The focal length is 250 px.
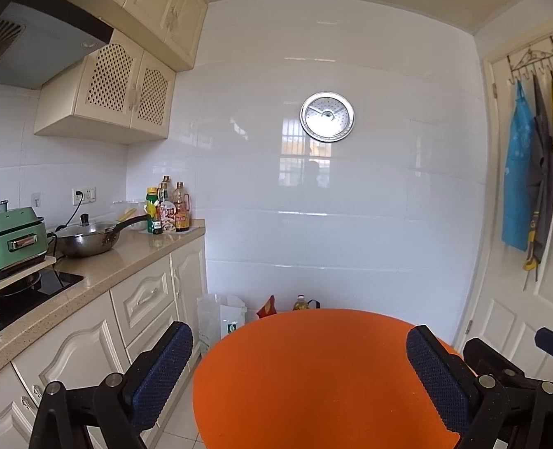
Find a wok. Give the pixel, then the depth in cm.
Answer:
(87, 237), 82.2 cm

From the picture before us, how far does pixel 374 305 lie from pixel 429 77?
5.290 feet

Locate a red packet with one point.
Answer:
(268,306)

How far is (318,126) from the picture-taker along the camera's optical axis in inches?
58.31

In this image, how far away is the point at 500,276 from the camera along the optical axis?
1099 millimetres

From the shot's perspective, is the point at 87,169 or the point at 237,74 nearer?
the point at 87,169

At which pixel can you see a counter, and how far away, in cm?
(91,273), 71.5 cm

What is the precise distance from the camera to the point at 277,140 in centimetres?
154.1

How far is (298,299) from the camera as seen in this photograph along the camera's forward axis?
1.643 metres

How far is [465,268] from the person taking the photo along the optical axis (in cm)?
146.0

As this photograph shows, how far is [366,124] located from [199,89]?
1109 mm

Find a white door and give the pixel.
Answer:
[552,252]

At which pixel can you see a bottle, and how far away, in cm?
(302, 302), 161.2 cm

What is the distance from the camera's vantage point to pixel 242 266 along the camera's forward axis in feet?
5.556

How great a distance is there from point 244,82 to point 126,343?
61.37 inches

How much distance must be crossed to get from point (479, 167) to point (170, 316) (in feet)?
6.712

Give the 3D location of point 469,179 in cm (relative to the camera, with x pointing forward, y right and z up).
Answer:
(137.8, 125.7, 32.9)

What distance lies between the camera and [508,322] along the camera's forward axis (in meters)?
0.938

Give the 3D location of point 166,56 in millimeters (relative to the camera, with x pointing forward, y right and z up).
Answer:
(1228, -674, 1010)

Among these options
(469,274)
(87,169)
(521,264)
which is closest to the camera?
(521,264)

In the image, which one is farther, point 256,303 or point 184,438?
point 256,303

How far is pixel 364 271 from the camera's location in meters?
1.587

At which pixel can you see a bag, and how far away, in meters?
(219, 322), 1.485 meters
